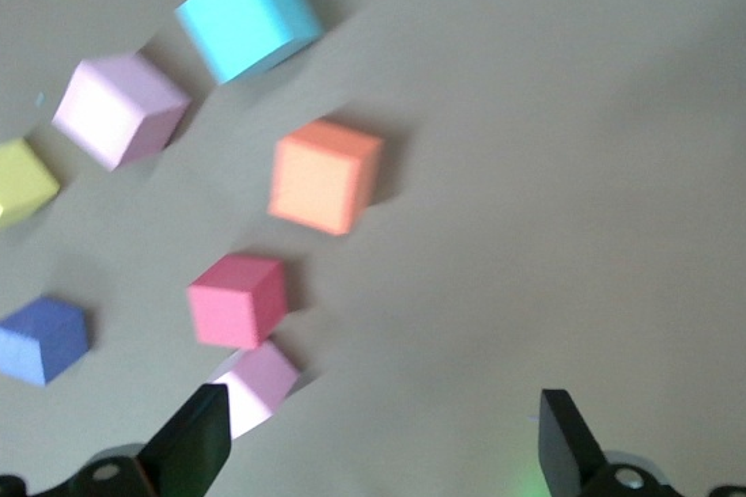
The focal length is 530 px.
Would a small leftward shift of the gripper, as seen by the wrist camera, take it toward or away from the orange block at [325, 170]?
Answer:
toward
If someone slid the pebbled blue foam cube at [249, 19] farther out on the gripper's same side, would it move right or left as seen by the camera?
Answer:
left
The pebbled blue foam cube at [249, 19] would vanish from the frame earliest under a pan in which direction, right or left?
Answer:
right
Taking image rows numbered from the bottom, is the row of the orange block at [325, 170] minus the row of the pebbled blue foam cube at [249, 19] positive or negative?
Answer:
negative
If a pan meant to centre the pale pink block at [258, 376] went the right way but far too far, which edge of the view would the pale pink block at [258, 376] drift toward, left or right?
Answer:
right
